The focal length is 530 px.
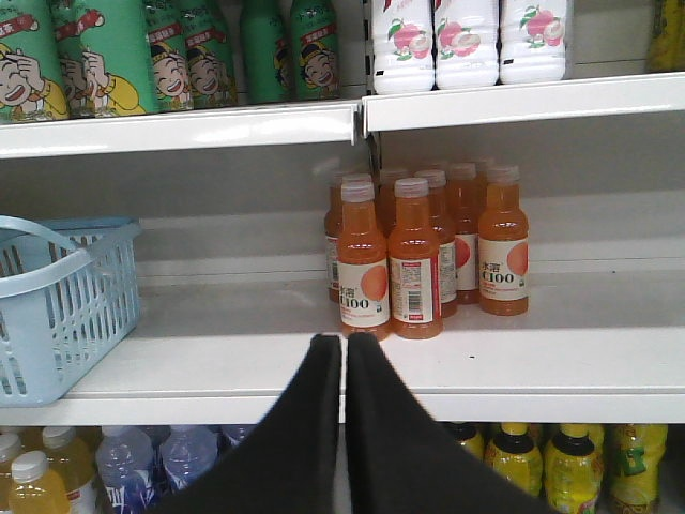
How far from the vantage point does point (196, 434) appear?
68.7 centimetres

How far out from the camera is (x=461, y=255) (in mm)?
718

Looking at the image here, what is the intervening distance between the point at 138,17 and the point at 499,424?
1.989 feet

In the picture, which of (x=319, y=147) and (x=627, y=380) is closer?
(x=627, y=380)

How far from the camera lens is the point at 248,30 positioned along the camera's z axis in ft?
2.39

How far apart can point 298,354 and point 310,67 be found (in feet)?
1.25

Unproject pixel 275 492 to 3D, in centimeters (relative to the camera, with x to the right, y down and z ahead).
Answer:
(-0.7, 2.9, 6.2)

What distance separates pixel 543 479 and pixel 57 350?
1.908 feet

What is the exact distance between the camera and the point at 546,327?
662mm

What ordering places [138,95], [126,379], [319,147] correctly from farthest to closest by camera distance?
[319,147], [126,379], [138,95]

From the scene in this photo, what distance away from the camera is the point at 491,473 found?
0.222ft

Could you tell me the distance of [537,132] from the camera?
0.79 metres

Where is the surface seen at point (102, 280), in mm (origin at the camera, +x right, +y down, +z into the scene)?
(-289, 46, 649)

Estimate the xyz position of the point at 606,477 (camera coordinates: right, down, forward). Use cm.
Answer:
(36.2, 31.9, 72.4)

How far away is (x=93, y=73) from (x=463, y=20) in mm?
363

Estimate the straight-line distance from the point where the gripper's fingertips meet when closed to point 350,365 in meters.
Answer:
0.02

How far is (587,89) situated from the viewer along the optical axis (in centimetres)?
43.9

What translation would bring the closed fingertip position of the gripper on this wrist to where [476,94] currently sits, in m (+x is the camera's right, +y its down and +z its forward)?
(0.115, -0.155, 0.328)

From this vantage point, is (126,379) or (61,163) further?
(61,163)

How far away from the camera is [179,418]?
576 millimetres

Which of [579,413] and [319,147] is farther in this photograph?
[319,147]

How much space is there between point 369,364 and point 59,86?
1.816 ft

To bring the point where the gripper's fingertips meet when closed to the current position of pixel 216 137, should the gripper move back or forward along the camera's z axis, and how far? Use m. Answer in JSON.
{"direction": "forward", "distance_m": 0.362}

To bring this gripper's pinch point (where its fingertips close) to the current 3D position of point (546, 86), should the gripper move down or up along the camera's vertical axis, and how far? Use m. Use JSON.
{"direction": "up", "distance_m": 0.160}

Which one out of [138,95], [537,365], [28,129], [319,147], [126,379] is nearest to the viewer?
[28,129]

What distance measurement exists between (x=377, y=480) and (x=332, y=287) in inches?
28.36

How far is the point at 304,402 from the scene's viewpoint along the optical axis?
8.6 cm
